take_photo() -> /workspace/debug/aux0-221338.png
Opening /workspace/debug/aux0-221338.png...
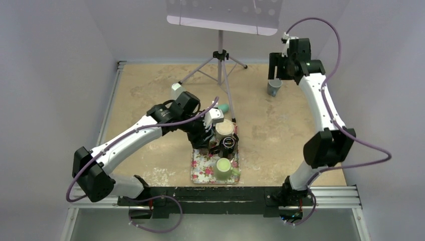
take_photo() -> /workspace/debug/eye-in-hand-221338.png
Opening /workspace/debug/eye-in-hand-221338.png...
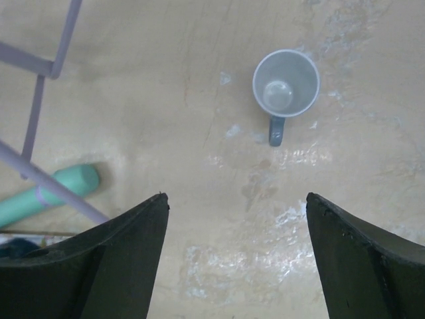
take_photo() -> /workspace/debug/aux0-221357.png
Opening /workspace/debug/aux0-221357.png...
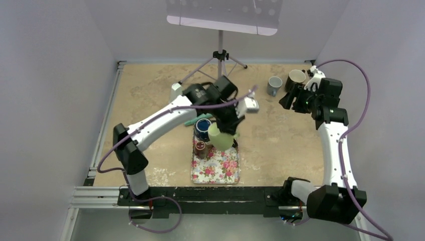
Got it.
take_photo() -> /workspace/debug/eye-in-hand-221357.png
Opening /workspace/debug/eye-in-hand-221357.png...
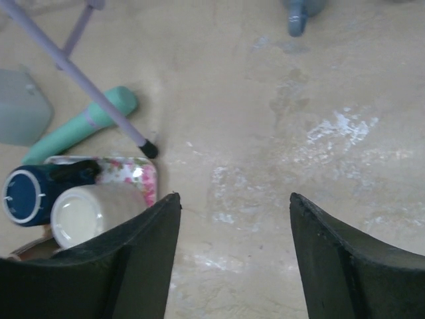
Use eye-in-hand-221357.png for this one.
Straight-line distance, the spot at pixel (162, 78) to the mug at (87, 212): 206 millimetres.
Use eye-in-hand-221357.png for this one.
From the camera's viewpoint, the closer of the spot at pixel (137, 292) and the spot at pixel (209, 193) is the spot at pixel (137, 292).
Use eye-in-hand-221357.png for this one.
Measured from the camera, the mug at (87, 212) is 353 millimetres away.
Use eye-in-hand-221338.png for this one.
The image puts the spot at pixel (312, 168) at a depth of 373 millimetres.
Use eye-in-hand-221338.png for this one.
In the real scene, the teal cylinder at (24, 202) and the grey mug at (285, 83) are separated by 368 millimetres, point to point.
